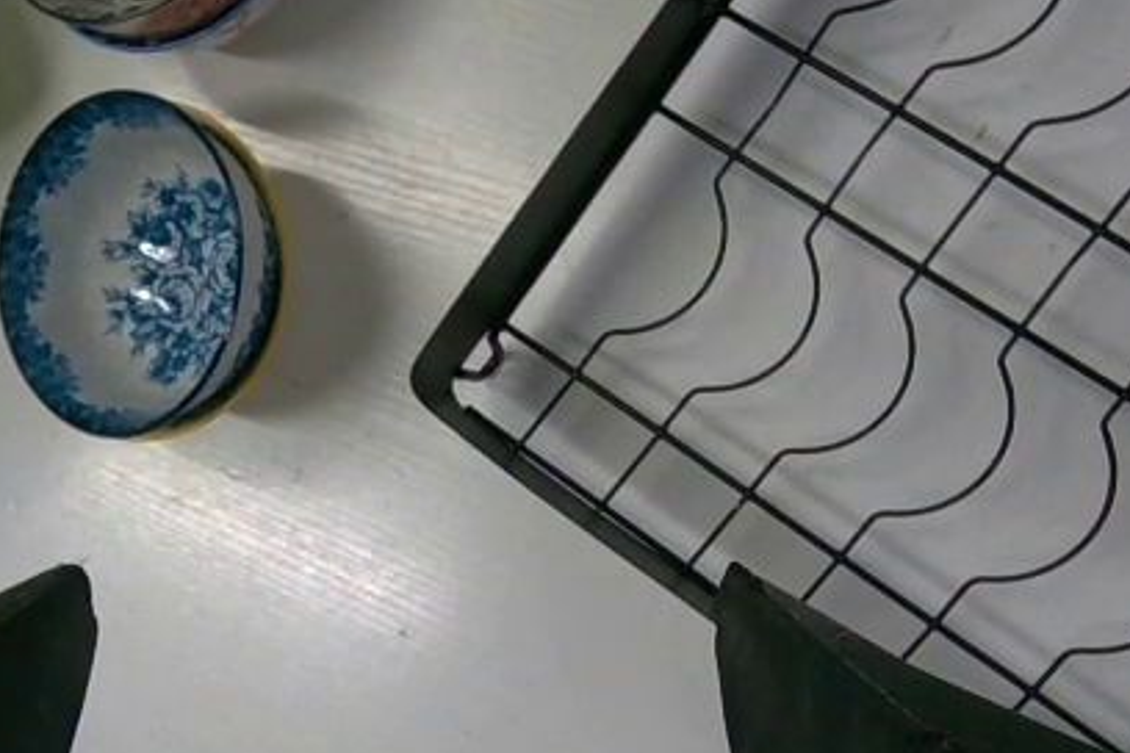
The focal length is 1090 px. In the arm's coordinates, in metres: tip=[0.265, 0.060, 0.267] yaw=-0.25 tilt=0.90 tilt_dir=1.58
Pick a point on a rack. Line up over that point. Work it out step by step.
Rack: at (893, 300)
Where the gripper would land: (639, 500)
Offset right in the image ≈ 0.082 m
Offset up in the image ≈ 0.067 m
Image right, in the arm's axes = (cos(yaw), sin(yaw)) = (cos(-0.25), sin(-0.25)) = (0.969, -0.247)
Image up, in the arm's axes = (-sin(yaw), cos(yaw)) = (0.247, 0.969)
Move = offset right · image right + offset up · image up = 0.082 · (0.969, -0.247) + 0.067 · (0.247, 0.969) = (0.096, 0.045) m
New position = tip + move = (0.265, 0.060) + (0.096, 0.045) = (0.361, 0.105) m
Length of the move = √(0.096² + 0.045²) = 0.106 m
Lined up before the move (within 0.02 m)? 0.106 ≥ 0.02, so no
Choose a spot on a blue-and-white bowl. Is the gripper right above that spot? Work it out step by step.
Blue-and-white bowl: at (128, 217)
Where the gripper would land: (639, 500)
Offset right in the image ≈ -0.193 m
Offset up in the image ≈ 0.108 m
Image right, in the arm's axes = (cos(yaw), sin(yaw)) = (cos(-0.25), sin(-0.25)) = (0.969, -0.247)
Image up, in the arm's axes = (-sin(yaw), cos(yaw)) = (0.247, 0.969)
Move = offset right · image right + offset up · image up = -0.193 · (0.969, -0.247) + 0.108 · (0.247, 0.969) = (-0.160, 0.152) m
New position = tip + move = (0.265, 0.060) + (-0.160, 0.152) = (0.105, 0.212) m
Length of the move = √((-0.160)² + 0.152²) = 0.221 m
Lined up (within 0.02 m)? 0.221 ≥ 0.02, so no
